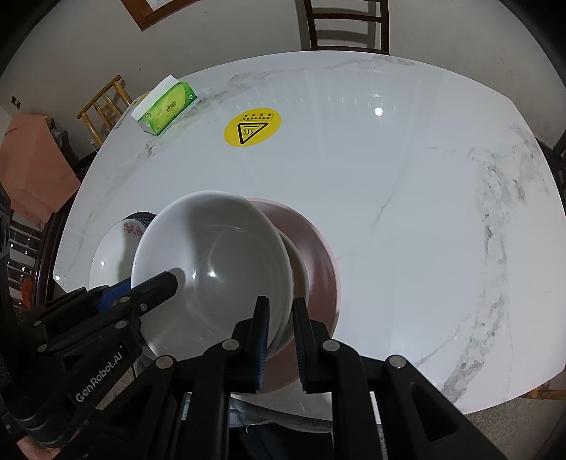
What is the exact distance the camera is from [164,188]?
318 mm

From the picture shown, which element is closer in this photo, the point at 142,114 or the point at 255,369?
the point at 255,369

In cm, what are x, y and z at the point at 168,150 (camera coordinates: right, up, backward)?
(-21.3, 18.3, -35.3)

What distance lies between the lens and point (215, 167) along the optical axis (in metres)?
0.302

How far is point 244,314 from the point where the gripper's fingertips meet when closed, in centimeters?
4.7

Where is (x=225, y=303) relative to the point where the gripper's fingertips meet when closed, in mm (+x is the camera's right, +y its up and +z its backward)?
(-44, -10, -38)

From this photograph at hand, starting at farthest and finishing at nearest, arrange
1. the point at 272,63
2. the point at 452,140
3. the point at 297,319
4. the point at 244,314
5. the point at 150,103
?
the point at 272,63 → the point at 150,103 → the point at 452,140 → the point at 244,314 → the point at 297,319

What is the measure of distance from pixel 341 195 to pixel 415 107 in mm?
245

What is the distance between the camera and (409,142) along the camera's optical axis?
0.246 metres

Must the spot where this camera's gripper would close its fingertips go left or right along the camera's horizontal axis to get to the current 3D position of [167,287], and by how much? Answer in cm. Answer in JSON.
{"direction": "left", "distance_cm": 7.9}

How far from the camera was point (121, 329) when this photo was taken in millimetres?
74

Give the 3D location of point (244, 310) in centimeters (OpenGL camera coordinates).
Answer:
(-2.7, -5.1, -16.3)

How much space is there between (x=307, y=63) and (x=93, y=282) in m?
0.604

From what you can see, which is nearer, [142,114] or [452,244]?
[452,244]

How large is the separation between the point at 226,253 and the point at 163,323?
0.074 metres

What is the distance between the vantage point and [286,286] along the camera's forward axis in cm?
10.6

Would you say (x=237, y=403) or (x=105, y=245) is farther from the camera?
(x=105, y=245)

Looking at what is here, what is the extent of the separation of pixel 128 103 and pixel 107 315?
1.486 meters

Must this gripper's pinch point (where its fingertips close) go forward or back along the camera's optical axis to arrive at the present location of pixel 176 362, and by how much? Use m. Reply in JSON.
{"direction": "back", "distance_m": 0.063}

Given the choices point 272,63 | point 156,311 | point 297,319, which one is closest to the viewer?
point 297,319

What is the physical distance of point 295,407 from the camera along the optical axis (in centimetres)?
18.1

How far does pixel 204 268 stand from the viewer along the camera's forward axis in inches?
6.72

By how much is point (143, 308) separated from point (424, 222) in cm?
27.8

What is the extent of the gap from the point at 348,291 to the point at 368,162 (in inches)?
6.45

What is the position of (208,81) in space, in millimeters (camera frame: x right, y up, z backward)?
(-183, 424, -424)

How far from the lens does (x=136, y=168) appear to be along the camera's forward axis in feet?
1.202

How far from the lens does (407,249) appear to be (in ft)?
0.675
